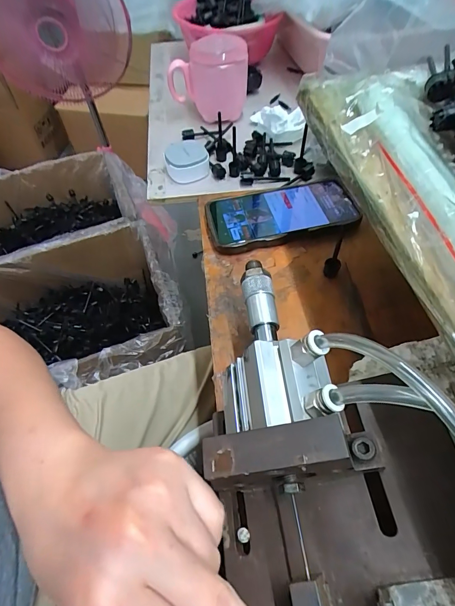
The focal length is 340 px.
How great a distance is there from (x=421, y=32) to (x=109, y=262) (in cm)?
71.3

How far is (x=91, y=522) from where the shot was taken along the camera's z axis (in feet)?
0.469

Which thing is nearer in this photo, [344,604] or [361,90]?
[344,604]

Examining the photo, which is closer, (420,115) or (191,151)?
(420,115)

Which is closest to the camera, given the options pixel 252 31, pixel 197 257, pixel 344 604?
pixel 344 604

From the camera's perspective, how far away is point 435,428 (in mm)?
290

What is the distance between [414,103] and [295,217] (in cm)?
15.6

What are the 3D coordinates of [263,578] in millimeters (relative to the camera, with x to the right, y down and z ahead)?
(21, 159, 199)

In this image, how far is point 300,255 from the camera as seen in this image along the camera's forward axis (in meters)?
0.365

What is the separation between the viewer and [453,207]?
180mm

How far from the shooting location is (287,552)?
200 millimetres

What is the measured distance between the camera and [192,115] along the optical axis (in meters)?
0.512

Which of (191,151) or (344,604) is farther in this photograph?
(191,151)

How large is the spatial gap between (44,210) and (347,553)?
1.048m

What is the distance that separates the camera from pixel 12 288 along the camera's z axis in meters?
0.769

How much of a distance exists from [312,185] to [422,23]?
0.169 meters

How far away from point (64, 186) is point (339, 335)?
3.316 ft

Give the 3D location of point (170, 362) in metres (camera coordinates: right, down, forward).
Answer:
(-0.082, 0.084, 0.489)

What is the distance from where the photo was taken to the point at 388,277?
1.082 ft

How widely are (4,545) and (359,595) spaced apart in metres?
0.278

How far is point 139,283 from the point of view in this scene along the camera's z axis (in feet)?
2.943

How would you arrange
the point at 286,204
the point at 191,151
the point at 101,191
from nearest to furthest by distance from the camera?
the point at 286,204 → the point at 191,151 → the point at 101,191

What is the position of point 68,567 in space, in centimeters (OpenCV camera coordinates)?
(-6.2, 10.3, 13.4)
